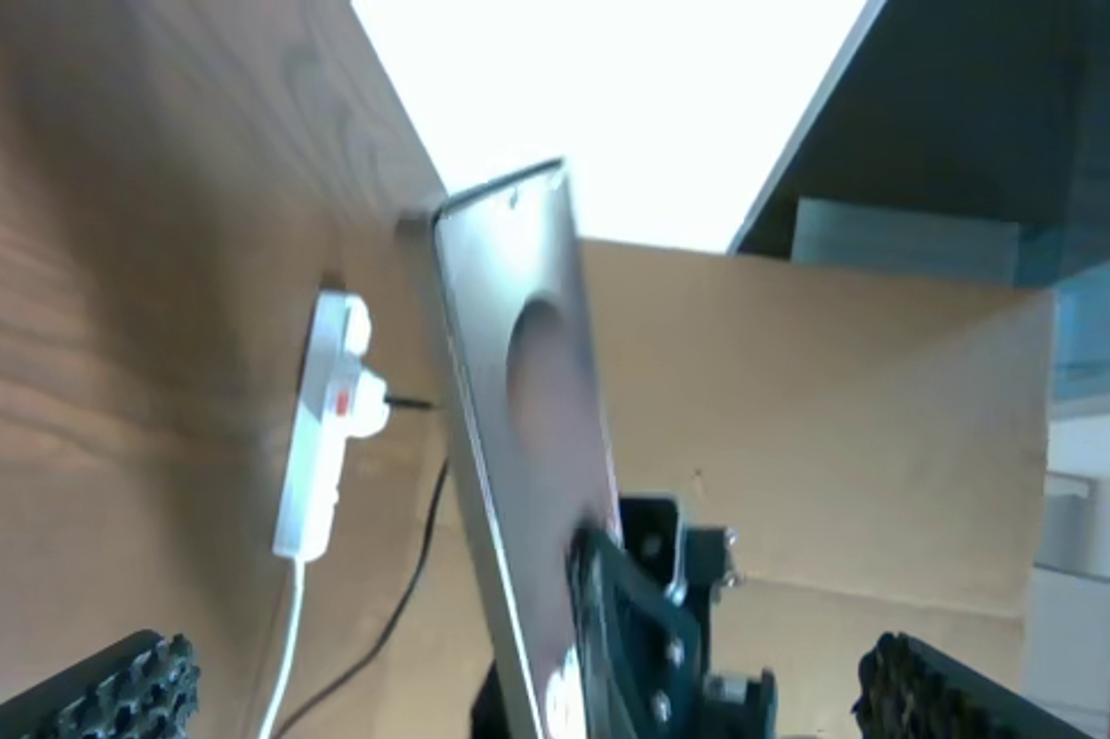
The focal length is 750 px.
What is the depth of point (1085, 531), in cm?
273.7
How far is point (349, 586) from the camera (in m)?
0.787
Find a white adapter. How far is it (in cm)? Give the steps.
Pixel: (344, 410)
Opposite edges: (316, 557), (361, 300)
Span in pixels = √((361 - 316)² + (557 - 300)²) = 261 px
True span ≈ 21.3 cm
Depth = focal length × true span / span in pixels = 750 × 21.3 / 261 = 61.2 cm
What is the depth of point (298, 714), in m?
0.693
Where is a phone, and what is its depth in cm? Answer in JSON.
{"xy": [490, 248], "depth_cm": 16.0}
